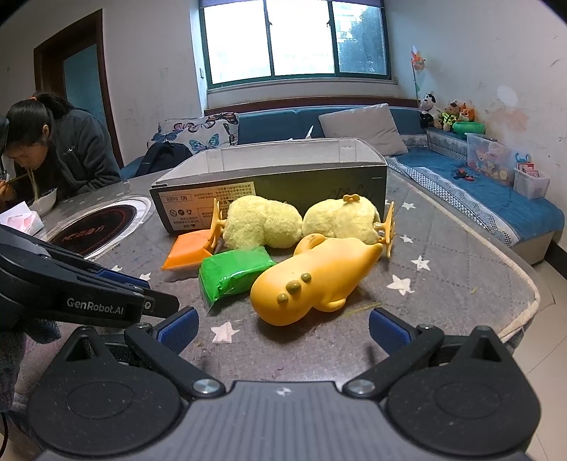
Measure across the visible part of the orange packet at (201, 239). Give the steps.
Real size ≈ 7.4 cm
Edge pixels: (171, 271), (221, 218)
Size in pixels = sqrt((221 - 171)^2 + (271 - 218)^2) = 73 px
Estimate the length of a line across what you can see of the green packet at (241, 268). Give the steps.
Real size ≈ 6.7 cm
Edge pixels: (200, 288), (269, 255)
Size in pixels = sqrt((269 - 200)^2 + (288 - 255)^2) = 76 px
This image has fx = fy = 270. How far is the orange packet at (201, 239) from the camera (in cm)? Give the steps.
Depth = focal length * real size / size in pixels = 270 * 7.4 / 73 = 27.4 cm
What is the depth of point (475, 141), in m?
1.301
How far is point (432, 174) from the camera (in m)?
1.336
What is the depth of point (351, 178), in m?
0.272
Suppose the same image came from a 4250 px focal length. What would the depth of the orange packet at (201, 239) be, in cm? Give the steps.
Depth = focal length * real size / size in pixels = 4250 * 7.4 / 73 = 430.8 cm
